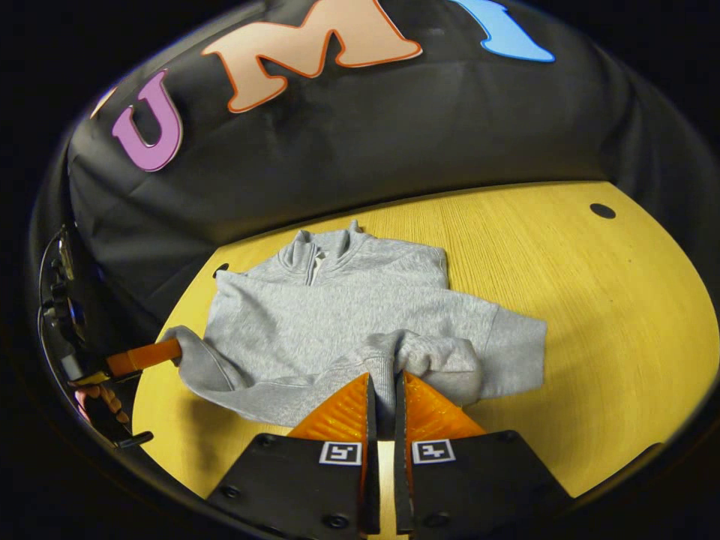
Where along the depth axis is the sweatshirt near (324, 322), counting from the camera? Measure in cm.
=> About 27.8 cm
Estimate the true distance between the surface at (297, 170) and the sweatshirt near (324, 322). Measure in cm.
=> About 34.4 cm
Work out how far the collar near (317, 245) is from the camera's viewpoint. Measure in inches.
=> About 17.6 in
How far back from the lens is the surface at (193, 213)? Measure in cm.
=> About 49.9 cm
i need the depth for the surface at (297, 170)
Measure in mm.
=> About 433 mm
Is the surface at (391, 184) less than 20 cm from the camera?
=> No
